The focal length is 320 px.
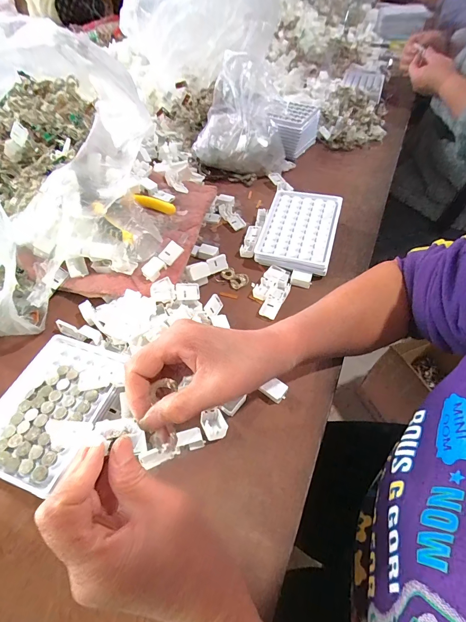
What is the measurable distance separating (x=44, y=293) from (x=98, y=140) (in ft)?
0.772

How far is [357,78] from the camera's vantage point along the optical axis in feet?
2.817

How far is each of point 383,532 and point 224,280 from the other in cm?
29.8

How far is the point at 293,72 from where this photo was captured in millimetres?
805

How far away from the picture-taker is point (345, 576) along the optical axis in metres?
0.418

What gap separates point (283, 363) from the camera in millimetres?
251

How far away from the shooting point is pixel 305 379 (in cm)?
33.4

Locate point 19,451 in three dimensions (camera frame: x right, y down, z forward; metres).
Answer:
(-0.179, 0.117, 0.272)

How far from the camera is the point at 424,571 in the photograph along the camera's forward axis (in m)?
0.184

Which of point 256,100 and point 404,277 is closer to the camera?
point 404,277

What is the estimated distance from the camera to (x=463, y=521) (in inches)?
7.57

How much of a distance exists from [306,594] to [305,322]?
14.76 inches

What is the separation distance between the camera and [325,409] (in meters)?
0.316

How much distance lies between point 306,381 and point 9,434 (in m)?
0.276

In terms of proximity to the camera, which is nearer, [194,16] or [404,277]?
[404,277]

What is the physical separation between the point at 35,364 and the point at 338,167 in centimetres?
57.2

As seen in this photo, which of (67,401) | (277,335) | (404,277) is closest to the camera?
(277,335)

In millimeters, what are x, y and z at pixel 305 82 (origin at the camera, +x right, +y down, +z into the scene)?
(176, -557, 791)

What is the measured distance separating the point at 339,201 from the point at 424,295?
0.212m

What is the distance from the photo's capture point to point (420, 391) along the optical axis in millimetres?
799

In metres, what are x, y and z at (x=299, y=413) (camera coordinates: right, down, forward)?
(0.064, 0.099, 0.314)

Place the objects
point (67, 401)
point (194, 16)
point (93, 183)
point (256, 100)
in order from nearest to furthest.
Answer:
point (67, 401) < point (93, 183) < point (256, 100) < point (194, 16)
